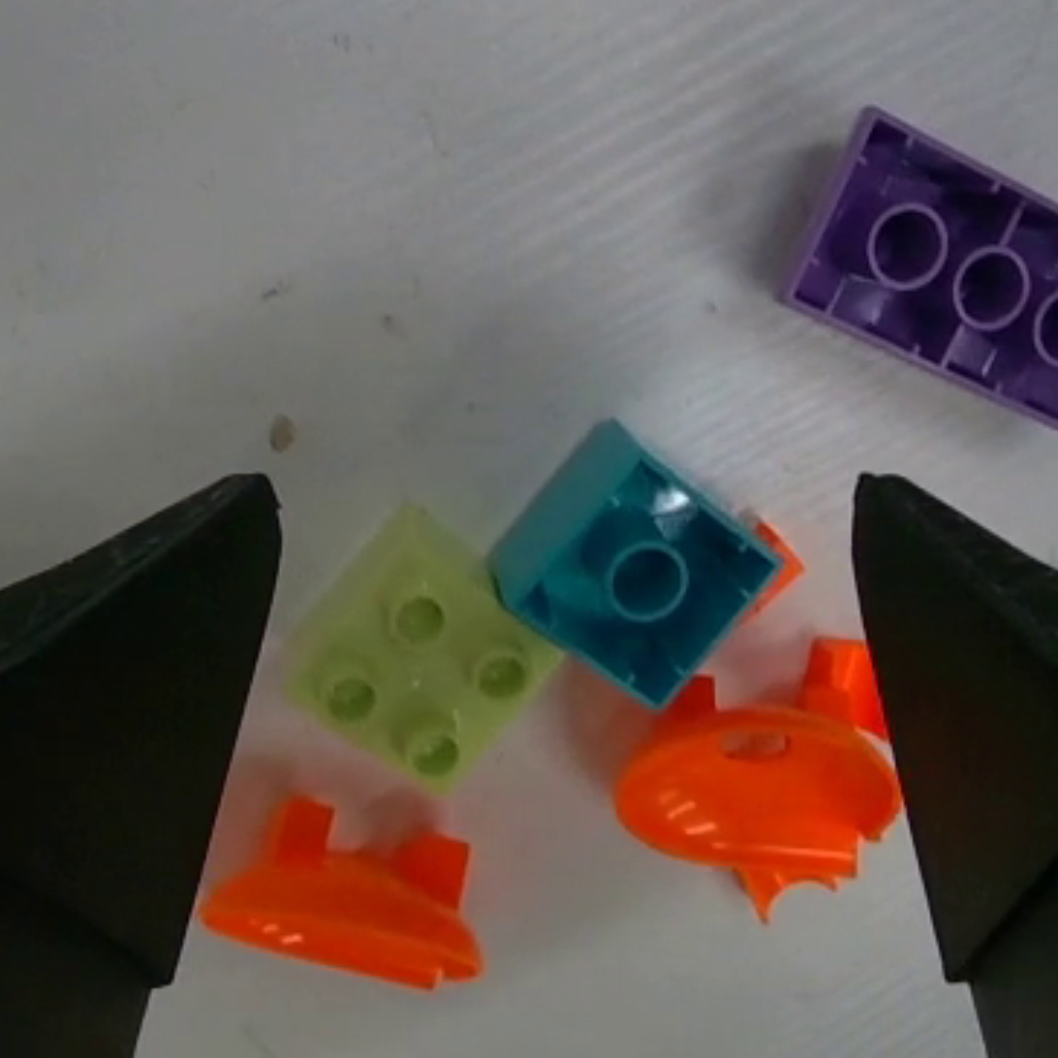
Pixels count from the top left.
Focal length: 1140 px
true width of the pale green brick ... 3.4 cm
